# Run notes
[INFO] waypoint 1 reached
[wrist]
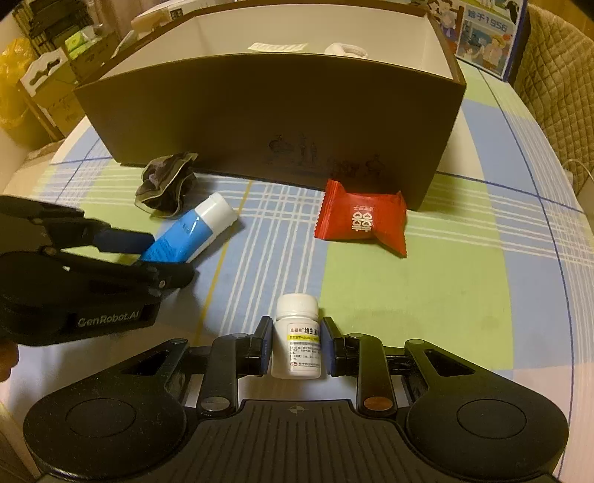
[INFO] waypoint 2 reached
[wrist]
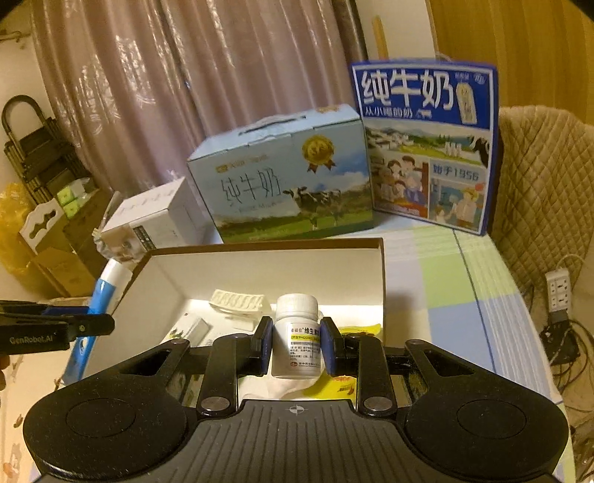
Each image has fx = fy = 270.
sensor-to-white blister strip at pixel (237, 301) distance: 14.6 inches
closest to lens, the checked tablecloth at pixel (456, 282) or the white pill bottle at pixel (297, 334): the white pill bottle
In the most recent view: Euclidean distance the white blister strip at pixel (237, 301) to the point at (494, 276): 14.9 inches
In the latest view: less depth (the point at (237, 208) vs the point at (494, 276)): the point at (494, 276)
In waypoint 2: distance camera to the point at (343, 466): 1.6 inches
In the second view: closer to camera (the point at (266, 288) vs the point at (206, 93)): the point at (266, 288)
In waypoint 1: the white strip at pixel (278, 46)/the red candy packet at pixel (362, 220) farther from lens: the white strip
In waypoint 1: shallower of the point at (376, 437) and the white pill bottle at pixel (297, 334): the point at (376, 437)
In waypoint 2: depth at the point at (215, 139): 17.9 inches
